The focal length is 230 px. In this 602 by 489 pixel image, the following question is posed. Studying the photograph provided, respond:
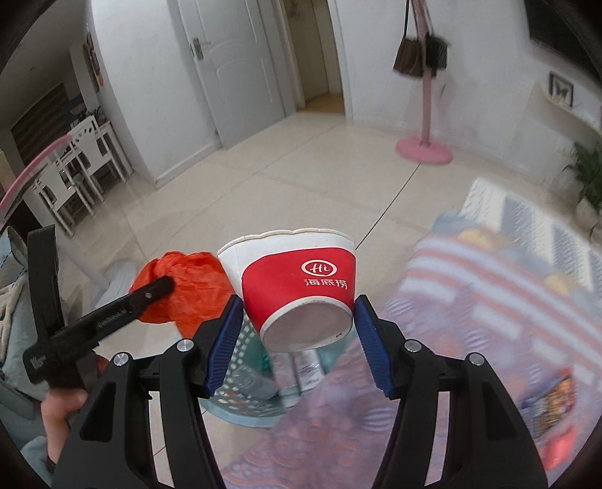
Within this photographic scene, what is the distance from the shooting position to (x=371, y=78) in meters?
1.269

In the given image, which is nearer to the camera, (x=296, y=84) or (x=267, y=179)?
(x=267, y=179)

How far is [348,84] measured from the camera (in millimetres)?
1424

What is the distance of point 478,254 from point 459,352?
0.134m

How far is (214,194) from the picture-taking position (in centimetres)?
124.2

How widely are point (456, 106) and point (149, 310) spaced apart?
5.463 feet

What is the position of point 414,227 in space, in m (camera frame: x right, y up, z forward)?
(0.435, 0.063, 0.809)

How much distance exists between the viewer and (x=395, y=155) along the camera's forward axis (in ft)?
3.940

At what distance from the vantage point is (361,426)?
0.143 m

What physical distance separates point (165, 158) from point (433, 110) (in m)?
1.944

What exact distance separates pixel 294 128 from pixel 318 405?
1.970m

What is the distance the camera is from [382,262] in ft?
2.406

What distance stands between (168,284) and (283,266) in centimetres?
13.3

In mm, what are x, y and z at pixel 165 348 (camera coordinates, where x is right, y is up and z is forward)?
(-466, -358, 641)

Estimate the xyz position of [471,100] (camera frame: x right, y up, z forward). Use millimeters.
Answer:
(1029, 869, 905)

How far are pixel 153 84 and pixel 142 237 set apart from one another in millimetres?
1111

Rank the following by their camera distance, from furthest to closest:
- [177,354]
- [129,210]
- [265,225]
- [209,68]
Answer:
[129,210]
[209,68]
[265,225]
[177,354]

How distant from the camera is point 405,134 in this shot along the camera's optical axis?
1400mm

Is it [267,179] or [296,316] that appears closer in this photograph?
[296,316]

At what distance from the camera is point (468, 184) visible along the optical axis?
36.69 inches

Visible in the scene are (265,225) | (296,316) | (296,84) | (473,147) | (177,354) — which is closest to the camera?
(177,354)

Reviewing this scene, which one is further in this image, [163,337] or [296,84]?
[296,84]

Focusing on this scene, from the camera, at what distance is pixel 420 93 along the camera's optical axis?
1.123 metres
